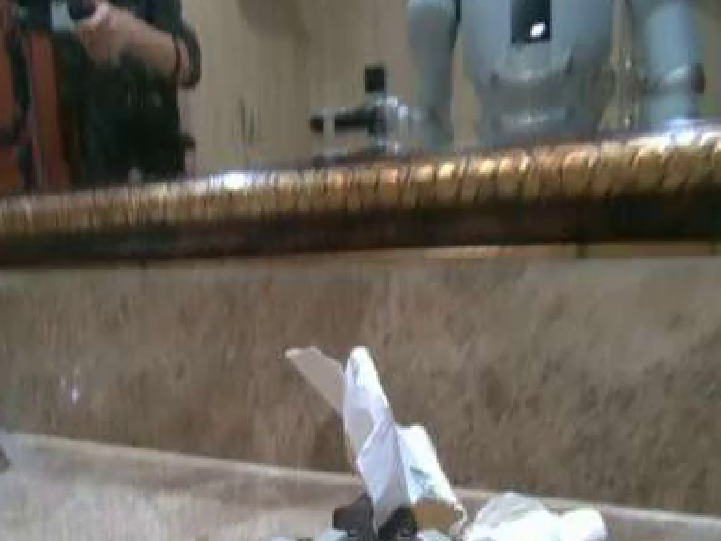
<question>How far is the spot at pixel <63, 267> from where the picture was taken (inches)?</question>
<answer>Roughly 21.3 inches from the viewpoint.</answer>
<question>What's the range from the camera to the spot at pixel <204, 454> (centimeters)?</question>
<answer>It's roughly 50.4 centimeters from the lens.</answer>
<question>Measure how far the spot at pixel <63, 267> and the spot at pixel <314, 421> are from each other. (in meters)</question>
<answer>0.264 meters or so.</answer>
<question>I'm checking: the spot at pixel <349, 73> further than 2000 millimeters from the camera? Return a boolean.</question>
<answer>true</answer>
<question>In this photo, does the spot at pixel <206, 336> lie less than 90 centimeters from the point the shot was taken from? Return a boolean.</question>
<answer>true</answer>
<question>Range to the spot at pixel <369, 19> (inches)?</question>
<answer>It's about 115.3 inches away.</answer>
